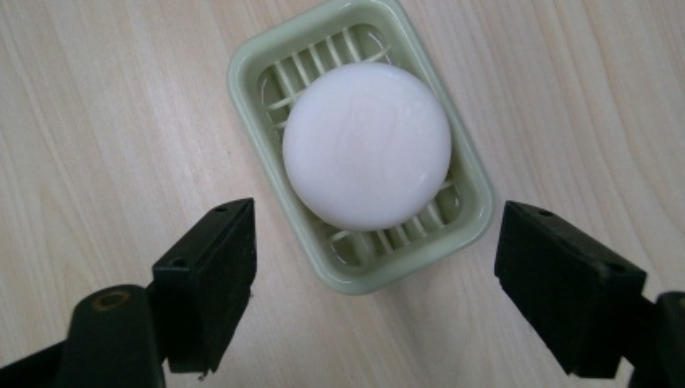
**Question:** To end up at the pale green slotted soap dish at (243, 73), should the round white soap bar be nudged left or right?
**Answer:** left

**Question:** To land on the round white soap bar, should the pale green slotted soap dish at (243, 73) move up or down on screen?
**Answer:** down

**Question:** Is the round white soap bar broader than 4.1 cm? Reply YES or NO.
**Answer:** YES

